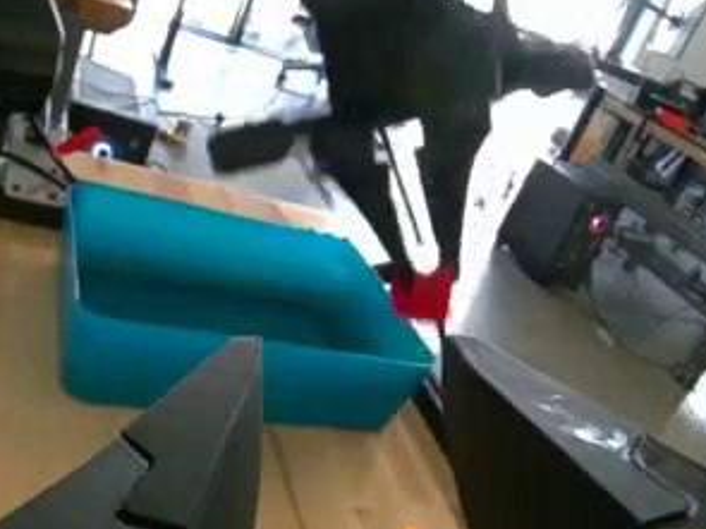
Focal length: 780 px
| distant one of point 37,58, point 628,333 | Point 628,333 |
| sensor-to-point 96,506 distance | 6.2 cm |
| farther object (point 628,520 | point 223,156) | Point 223,156 |
| point 96,506 to point 223,156 straight line | 28.3 cm |
| Distance (point 628,520, point 570,523) | 1.1 cm |
| farther from camera (point 570,523 vs point 180,247) | Point 180,247 |
